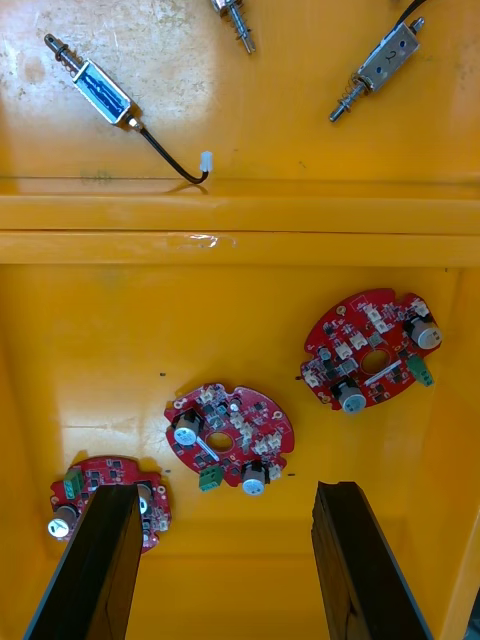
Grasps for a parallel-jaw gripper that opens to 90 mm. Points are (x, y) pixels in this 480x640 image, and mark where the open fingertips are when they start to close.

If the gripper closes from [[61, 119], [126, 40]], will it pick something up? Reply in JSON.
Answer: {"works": true}

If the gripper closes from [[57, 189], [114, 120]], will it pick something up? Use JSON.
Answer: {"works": false, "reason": "finger_hits_object"}

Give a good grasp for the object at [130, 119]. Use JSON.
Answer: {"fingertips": [[90, 127], [136, 73]]}

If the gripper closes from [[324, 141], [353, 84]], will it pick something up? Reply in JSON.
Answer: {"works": false, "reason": "finger_hits_object"}

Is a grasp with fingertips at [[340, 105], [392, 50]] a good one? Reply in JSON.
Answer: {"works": false, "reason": "too_narrow"}

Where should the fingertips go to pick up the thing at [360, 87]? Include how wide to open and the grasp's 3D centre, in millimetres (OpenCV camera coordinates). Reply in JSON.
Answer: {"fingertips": [[340, 53], [386, 107]], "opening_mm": 38, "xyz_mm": [72, -123, 208]}

